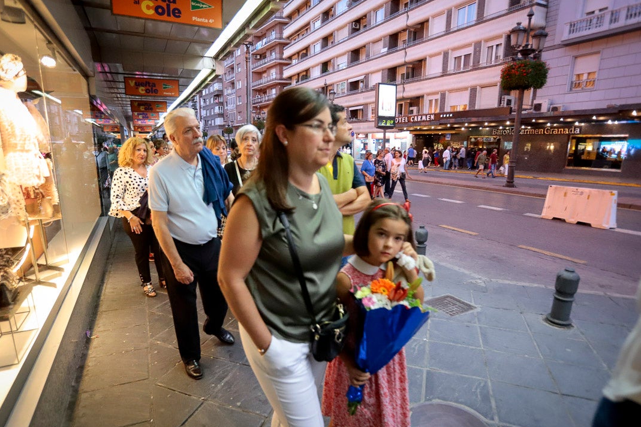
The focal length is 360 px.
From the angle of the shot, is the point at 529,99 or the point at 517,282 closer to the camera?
the point at 517,282

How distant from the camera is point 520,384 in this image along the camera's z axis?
297 cm

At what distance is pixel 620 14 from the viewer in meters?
20.2

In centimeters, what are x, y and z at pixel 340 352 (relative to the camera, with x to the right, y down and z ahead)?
(10, 68, 175)

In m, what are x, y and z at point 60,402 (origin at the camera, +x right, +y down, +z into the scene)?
(-1.84, 1.34, 2.49)

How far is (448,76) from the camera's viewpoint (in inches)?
1187

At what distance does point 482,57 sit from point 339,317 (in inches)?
1221

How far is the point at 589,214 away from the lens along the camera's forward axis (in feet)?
30.3

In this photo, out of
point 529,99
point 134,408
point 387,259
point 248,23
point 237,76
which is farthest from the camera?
point 237,76

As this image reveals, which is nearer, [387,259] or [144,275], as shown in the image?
[387,259]

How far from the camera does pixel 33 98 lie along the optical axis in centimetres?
362

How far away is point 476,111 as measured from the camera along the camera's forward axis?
26.9 meters

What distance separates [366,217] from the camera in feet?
6.55

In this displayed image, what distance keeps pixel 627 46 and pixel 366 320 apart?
2675cm

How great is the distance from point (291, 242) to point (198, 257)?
1.88 metres

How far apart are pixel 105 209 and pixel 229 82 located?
224ft

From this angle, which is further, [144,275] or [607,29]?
[607,29]

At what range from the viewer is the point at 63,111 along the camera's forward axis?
536cm

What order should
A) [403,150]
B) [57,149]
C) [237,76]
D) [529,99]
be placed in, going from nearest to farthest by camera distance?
1. [57,149]
2. [529,99]
3. [403,150]
4. [237,76]

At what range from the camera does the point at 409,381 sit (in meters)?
2.98

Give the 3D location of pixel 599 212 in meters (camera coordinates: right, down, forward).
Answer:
(6.81, -0.01, 9.04)

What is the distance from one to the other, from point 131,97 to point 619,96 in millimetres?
25767

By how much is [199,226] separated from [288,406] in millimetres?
1808
